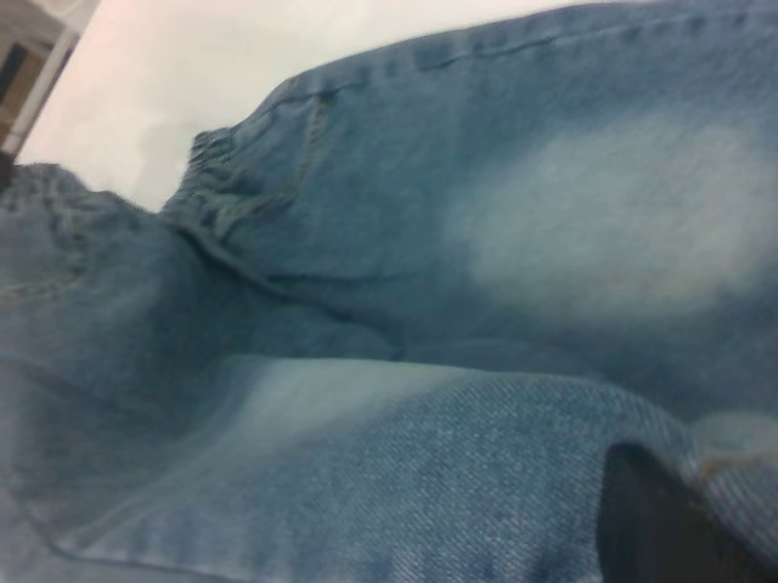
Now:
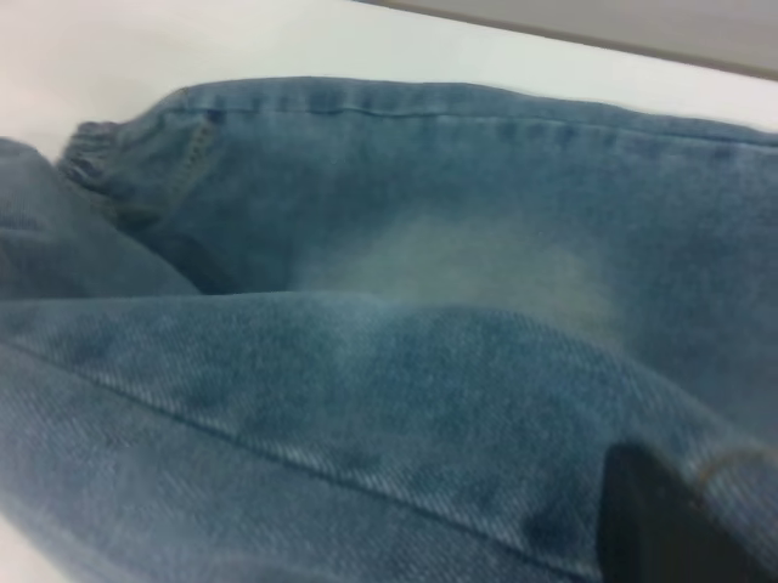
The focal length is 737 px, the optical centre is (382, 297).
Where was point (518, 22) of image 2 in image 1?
out of view
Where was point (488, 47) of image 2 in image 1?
out of view
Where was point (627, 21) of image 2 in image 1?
out of view
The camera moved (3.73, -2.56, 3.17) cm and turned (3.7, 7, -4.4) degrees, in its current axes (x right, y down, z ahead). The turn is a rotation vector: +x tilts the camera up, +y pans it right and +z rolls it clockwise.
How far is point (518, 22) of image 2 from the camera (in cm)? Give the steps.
Match in image 1: out of view, so can't triangulate
Depth by eye: about 45.6 cm
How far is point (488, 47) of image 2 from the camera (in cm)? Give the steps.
Match in image 1: out of view, so can't triangulate
Depth by eye: about 43.4 cm
